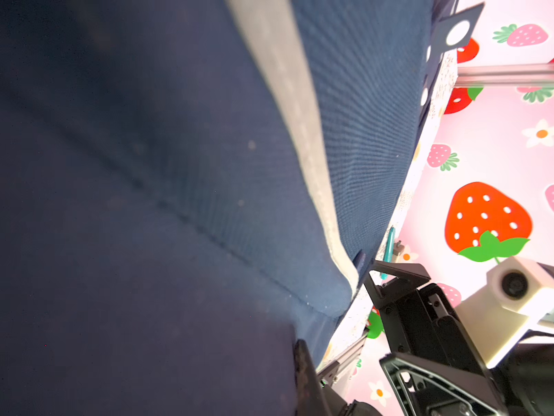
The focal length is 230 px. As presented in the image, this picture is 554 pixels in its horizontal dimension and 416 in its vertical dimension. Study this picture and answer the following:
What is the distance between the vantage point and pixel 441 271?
59.2cm

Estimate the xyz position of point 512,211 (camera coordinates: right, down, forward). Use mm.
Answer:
(562, 8, 523)

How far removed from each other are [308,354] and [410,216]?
693 millimetres

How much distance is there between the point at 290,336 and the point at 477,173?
0.720 metres

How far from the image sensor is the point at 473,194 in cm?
57.5

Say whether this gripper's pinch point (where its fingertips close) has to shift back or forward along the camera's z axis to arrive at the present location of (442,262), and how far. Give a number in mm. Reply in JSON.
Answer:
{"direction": "forward", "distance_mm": 501}

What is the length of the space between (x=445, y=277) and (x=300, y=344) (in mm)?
677

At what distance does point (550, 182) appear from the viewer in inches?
19.31

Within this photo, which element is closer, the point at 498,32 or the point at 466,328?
the point at 466,328

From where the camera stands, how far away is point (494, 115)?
574 millimetres

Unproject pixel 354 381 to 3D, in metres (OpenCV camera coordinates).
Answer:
(0.240, 0.501, 0.682)

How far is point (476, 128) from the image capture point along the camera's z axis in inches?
23.33

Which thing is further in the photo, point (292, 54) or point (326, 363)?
point (326, 363)

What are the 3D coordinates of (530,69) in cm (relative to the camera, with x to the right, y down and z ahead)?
(59.2, -30.2, 52.3)

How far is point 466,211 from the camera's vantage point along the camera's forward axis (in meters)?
0.577

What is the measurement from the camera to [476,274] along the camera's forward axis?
54.5cm

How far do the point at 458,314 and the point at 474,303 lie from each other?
1.8 cm

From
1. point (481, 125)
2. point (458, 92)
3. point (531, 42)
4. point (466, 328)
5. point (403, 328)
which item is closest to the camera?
point (466, 328)

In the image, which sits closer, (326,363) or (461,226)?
(326,363)

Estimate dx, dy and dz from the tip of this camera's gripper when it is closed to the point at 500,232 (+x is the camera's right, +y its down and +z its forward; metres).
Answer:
(0.538, 0.002, 0.438)

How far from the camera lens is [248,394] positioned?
64 millimetres

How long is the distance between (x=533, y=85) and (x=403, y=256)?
490 millimetres

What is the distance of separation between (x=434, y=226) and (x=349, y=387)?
521 millimetres

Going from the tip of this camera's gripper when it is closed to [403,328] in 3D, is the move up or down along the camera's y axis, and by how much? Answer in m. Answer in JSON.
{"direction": "down", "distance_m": 0.053}

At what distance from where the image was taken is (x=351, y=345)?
0.585 metres

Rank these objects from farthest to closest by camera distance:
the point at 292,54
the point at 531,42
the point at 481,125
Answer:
the point at 481,125
the point at 531,42
the point at 292,54

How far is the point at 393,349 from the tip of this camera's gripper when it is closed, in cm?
17.8
